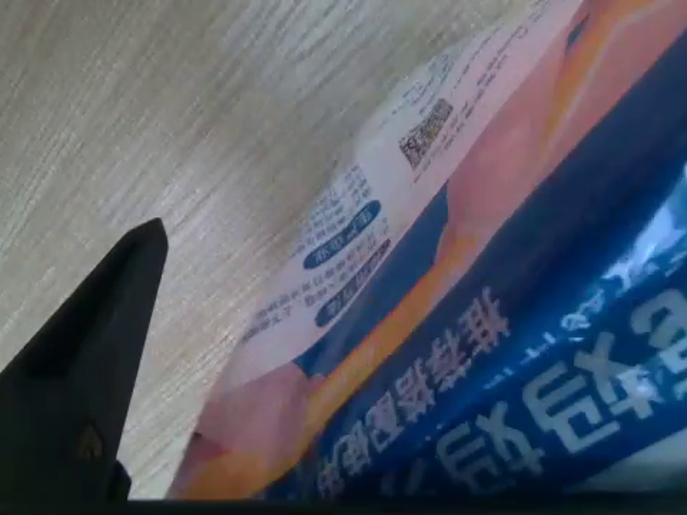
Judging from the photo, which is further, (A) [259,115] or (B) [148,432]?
(B) [148,432]

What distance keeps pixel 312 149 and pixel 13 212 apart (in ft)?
0.48

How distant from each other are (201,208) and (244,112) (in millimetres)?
44

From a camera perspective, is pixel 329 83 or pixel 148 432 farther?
pixel 148 432

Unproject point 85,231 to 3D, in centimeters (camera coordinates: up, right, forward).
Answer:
(1.2, -11.7, 20.4)

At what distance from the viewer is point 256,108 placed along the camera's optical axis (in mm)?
179

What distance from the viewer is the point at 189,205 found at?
0.635ft

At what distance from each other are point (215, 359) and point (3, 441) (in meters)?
0.15

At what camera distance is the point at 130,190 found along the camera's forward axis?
0.641 feet

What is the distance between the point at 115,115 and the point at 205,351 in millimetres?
110

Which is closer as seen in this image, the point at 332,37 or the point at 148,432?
the point at 332,37

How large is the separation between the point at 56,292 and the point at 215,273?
8.5cm

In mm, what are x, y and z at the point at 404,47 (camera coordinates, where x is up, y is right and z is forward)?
(74, 21, 167)

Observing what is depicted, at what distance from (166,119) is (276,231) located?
64mm

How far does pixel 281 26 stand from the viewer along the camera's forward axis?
170mm

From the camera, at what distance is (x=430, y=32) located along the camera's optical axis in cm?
16.5

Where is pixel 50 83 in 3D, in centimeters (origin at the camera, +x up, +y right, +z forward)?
(7.3, -12.3, 18.7)

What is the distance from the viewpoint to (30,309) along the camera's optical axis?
0.724ft

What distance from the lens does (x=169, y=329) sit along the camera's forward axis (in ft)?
0.70

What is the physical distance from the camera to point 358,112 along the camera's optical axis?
0.17m

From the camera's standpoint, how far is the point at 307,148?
0.594ft
